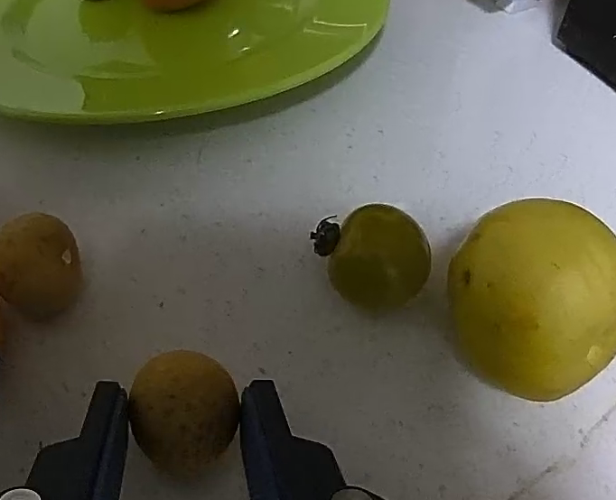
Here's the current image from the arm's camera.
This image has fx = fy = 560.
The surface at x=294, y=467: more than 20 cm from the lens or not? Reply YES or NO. NO.
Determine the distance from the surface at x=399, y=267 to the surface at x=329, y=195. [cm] Just about 5.0 cm.
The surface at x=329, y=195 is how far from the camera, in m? Its depth is about 0.185 m.
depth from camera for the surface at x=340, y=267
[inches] That's 5.8 in.
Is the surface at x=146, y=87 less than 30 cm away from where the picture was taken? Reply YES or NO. YES.
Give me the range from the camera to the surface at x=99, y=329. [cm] The depth is 14.8 cm.
